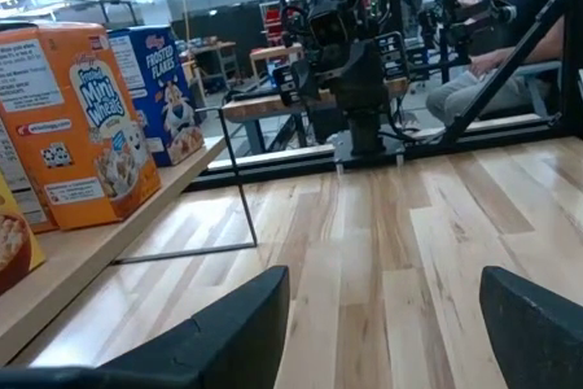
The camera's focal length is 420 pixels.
Prompt: quick check: the orange box at [48, 62] left or right of the tool tip
Answer in a sentence.
Response: Measured against the claw, the orange box at [48, 62] lies left.

Prompt: Does the TCP fall short of the orange box at [48, 62] after 5 inches along its heading? Write 1 for yes and 0 for no.
Response: 1

